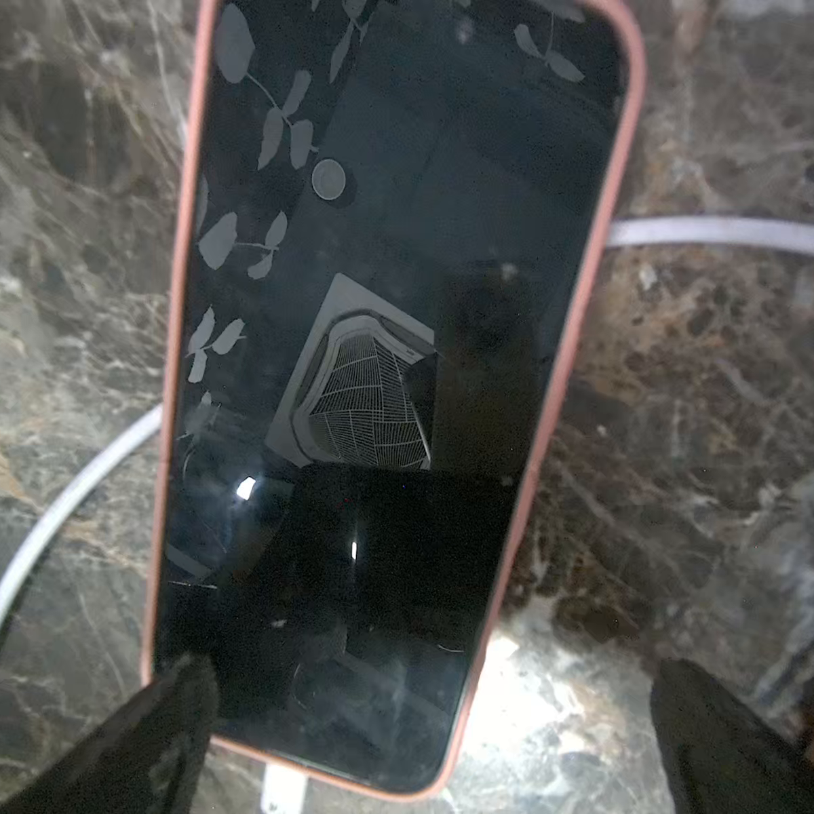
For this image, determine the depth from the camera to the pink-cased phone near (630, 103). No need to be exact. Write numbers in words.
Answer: Three inches.
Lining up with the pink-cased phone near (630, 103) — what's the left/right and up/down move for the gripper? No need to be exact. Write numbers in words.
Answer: Right by one inch; up by four inches.
